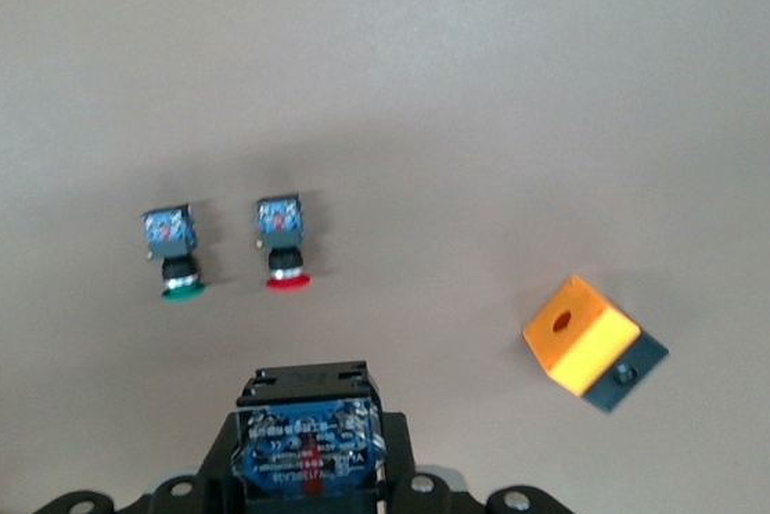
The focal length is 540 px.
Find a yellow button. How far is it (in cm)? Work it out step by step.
Position in the image: (579, 331)
Edge pixels: (546, 370), (608, 302)
Span in the image = √((608 - 546)² + (370 - 302)²) = 92 px
Real span ≈ 7.2 cm
Depth = focal length · real span / span in the image = 540 · 7.2 / 92 = 42.3 cm
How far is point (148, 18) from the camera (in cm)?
42.1
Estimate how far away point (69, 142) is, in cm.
45.2
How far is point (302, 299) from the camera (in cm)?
48.9
